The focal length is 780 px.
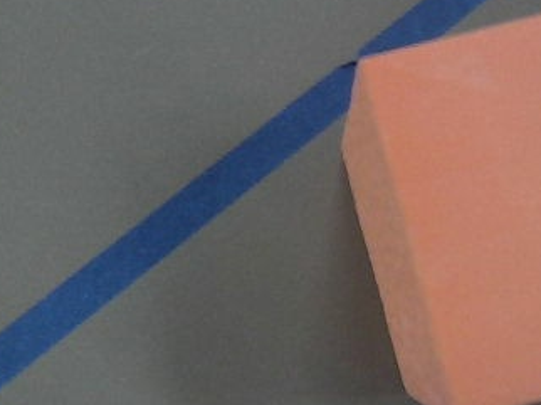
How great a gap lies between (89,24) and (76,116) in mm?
23

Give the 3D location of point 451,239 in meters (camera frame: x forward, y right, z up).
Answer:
(0.122, 0.029, -0.006)

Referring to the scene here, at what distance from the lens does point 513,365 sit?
0.389 ft

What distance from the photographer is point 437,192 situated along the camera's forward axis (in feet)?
0.406

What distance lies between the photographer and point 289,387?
180 mm

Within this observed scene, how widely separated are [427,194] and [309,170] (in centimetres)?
6.6

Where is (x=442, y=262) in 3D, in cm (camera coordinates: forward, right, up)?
(12.2, 2.7, -1.0)

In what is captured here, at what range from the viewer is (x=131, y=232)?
0.612 feet

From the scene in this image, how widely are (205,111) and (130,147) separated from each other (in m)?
0.020

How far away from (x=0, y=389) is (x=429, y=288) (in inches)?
4.27

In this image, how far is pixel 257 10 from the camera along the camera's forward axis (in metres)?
0.194

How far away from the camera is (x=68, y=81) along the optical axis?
192 millimetres

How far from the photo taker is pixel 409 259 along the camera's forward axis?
0.125 meters

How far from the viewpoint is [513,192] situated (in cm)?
12.3

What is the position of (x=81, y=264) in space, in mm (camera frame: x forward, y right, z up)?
(186, -43, -14)

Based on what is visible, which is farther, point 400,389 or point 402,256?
point 400,389

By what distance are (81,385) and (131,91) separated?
7.0 centimetres

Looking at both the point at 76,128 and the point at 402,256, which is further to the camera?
the point at 76,128

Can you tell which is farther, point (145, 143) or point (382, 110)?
point (145, 143)

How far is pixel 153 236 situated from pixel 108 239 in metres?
0.010

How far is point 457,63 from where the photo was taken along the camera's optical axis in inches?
5.00
